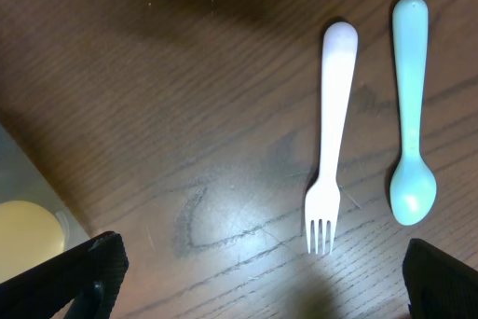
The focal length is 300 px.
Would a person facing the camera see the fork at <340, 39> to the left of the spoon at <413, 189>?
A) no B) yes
A
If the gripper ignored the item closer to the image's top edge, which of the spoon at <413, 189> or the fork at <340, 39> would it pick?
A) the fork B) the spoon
B
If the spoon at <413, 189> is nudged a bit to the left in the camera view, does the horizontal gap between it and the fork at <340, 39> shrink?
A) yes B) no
A
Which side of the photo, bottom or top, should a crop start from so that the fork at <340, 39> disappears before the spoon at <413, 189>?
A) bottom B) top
B
